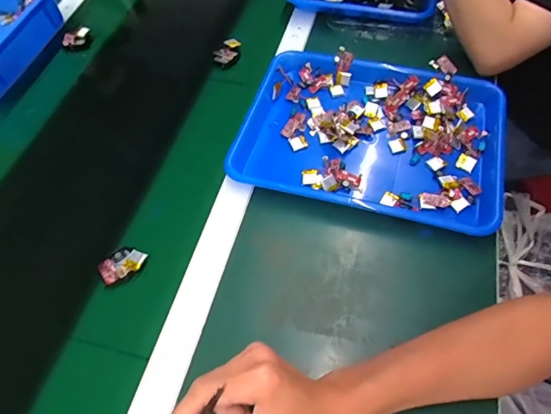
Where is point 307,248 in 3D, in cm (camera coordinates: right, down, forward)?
(3.8, 4.8, 47.1)

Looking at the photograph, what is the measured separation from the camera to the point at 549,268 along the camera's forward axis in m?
0.68

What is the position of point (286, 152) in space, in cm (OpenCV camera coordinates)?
(1.5, -7.2, 53.7)

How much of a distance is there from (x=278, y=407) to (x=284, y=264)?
0.583 feet

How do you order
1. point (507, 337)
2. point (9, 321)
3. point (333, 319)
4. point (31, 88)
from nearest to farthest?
point (507, 337), point (333, 319), point (31, 88), point (9, 321)

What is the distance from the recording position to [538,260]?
2.353 ft

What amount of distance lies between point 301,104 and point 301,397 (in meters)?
0.39

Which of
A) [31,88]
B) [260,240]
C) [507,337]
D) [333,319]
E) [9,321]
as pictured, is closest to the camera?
[507,337]

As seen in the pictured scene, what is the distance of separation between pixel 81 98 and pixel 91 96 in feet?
0.11

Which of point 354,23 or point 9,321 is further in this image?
point 9,321

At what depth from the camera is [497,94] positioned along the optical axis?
530 mm

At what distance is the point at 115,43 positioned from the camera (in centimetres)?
126.5

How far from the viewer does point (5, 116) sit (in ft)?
2.11

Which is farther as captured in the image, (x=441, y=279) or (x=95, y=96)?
(x=95, y=96)

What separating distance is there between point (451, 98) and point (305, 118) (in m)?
0.21

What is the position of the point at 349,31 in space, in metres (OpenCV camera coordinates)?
(0.123, -0.290, 0.667)

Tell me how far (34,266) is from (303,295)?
3.344 ft

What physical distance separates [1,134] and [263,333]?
487 millimetres

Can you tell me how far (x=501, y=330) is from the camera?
342mm

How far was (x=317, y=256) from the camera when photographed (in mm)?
464

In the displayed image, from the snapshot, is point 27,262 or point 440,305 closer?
point 440,305

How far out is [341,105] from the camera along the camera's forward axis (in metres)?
0.57

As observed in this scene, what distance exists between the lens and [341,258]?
1.515ft
